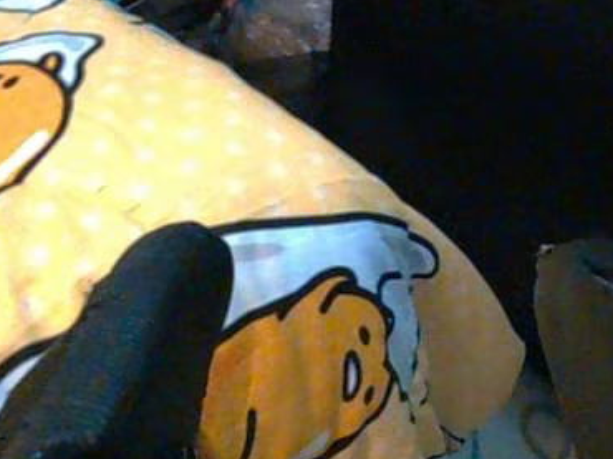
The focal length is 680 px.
more distant of the spot at pixel 255,135 / the spot at pixel 443,426 ... spot at pixel 443,426
range to the spot at pixel 38,33 (inches) ... 18.5
distance between the spot at pixel 38,33 and the spot at pixel 78,168 (inches) ... 6.3
est. distance the spot at pixel 255,135 to the spot at pixel 362,368 (inches) ... 6.1
distance camera to the spot at pixel 362,368 (inches) ... 16.0
the spot at pixel 0,168 depth from viewpoint (inches) ... 14.4
the spot at pixel 78,168 camera depth (inches) ... 14.5
